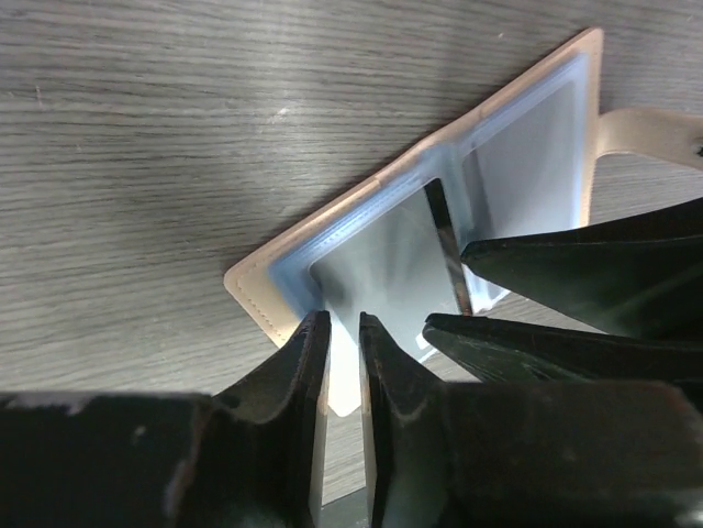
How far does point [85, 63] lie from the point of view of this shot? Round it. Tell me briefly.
I'd estimate 9 centimetres.
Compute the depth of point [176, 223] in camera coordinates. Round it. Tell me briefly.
The camera is 12 centimetres from point [176, 223].
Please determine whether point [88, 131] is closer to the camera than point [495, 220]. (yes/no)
yes
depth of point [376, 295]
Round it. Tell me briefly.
I'd estimate 17 centimetres.
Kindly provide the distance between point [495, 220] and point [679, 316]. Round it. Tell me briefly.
Just about 7 centimetres.
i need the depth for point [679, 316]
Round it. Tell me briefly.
Roughly 14 centimetres from the viewpoint.
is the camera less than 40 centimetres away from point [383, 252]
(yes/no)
yes
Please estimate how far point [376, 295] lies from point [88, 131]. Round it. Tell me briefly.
About 11 centimetres apart.
